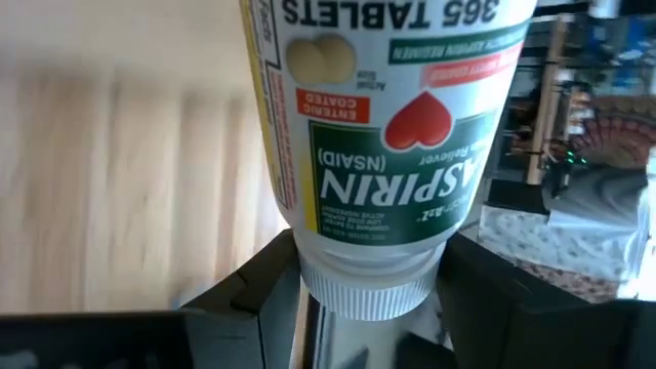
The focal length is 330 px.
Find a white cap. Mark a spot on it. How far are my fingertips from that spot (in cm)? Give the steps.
Where the fingertips would meet: pixel (368, 240), depth ≈ 10.9 cm
White cap: pixel (370, 290), depth ≈ 8.4 cm
Forward = object depth - fingertip depth = 8.4 - 10.9 = -2.5 cm
Right of the fingertips ≈ -0.2 cm
Down from the fingertips ≈ 0.9 cm
Straight-line distance = √(forward² + right² + down²) = √((-2.5)² + (-0.2)² + 0.9²) = 2.7 cm
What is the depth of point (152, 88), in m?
0.236
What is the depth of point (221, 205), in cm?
30.4
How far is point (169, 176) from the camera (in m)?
0.261
